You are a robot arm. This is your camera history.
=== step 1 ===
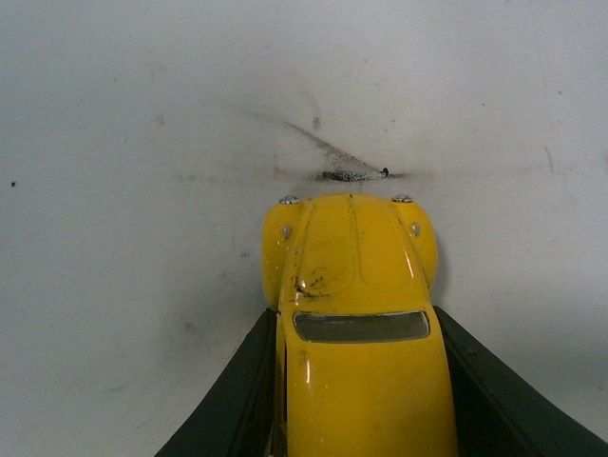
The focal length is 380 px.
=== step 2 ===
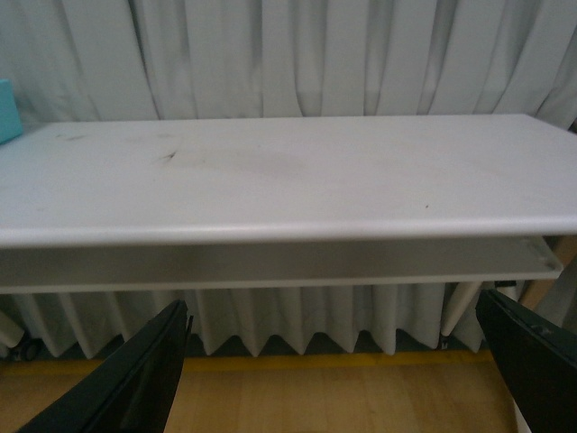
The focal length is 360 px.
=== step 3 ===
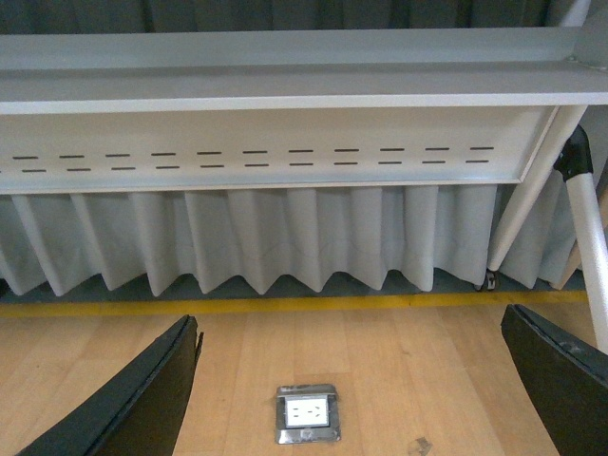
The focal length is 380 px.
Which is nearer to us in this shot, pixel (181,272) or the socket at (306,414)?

the socket at (306,414)

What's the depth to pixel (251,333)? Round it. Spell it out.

eighty-seven centimetres

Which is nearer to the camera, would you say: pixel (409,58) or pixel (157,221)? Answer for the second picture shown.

pixel (157,221)

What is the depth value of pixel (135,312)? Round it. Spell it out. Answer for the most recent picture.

ninety-four centimetres

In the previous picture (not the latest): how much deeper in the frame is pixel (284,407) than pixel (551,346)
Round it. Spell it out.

eighty-two centimetres

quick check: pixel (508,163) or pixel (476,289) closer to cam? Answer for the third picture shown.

pixel (508,163)

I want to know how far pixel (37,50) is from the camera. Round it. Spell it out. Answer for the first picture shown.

thirteen centimetres

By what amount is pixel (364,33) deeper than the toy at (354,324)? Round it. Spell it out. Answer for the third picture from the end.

six centimetres

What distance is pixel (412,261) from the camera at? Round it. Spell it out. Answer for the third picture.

eighty-eight centimetres

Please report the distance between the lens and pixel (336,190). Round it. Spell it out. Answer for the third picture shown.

eighty-three centimetres

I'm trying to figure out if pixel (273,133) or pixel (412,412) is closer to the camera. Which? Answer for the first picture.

pixel (412,412)

